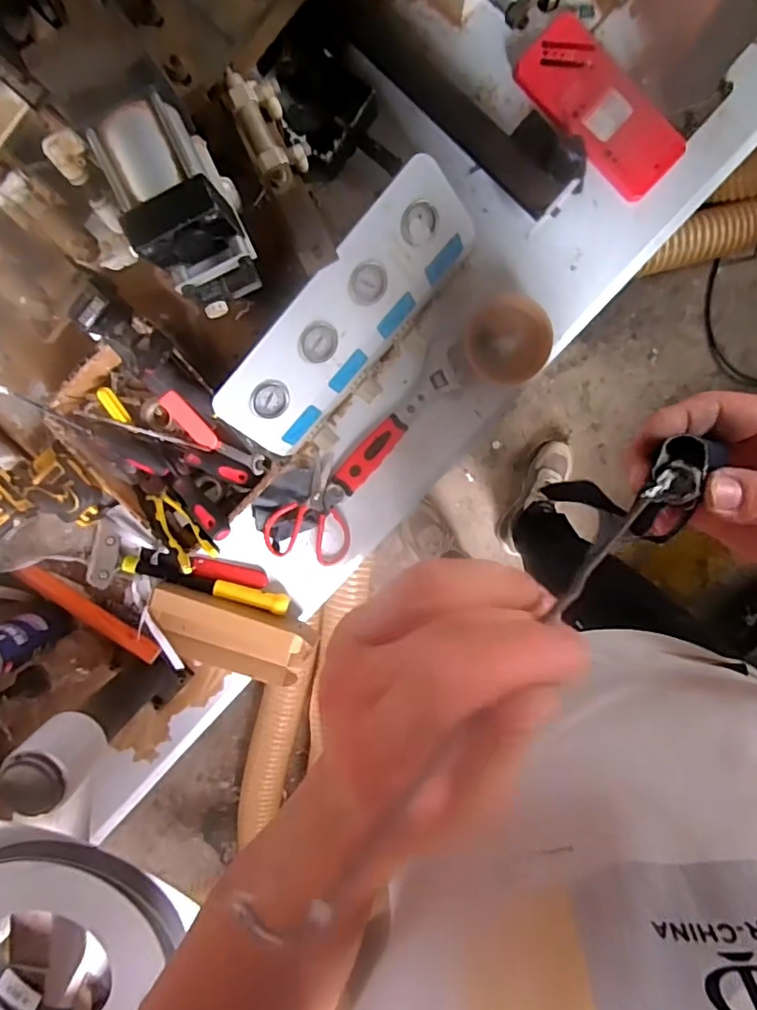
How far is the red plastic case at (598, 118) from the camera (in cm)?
71.4
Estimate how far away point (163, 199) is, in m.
0.422
